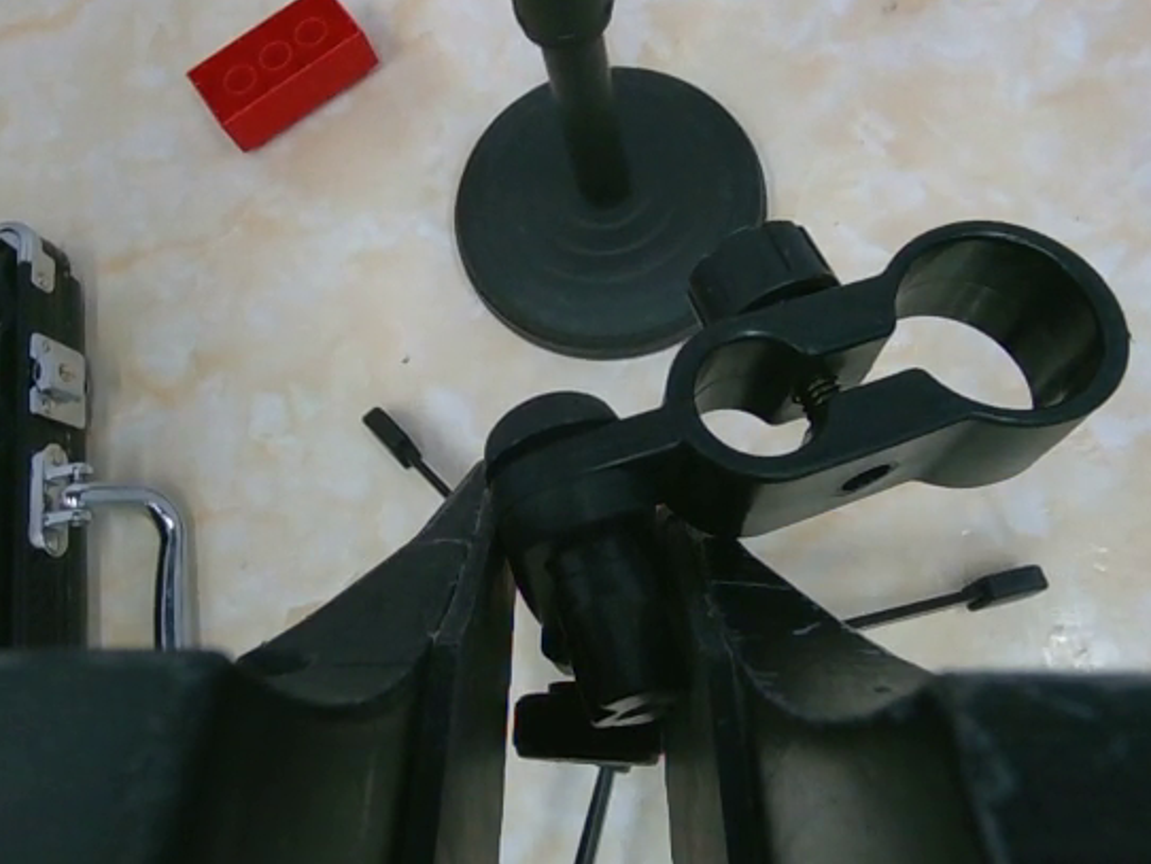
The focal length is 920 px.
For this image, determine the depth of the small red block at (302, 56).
34.9 centimeters

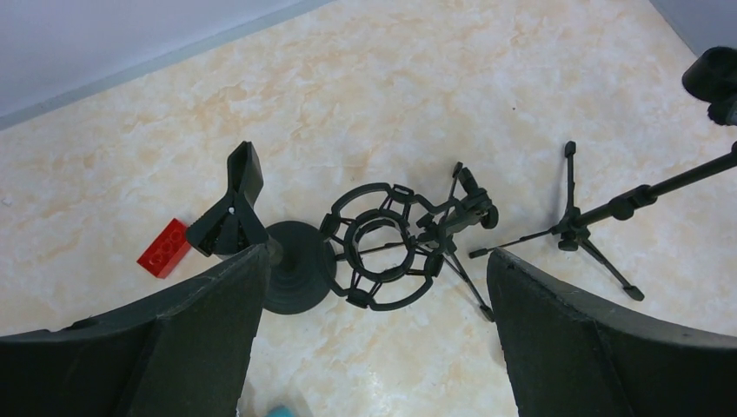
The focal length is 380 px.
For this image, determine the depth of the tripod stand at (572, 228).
43.5 centimeters

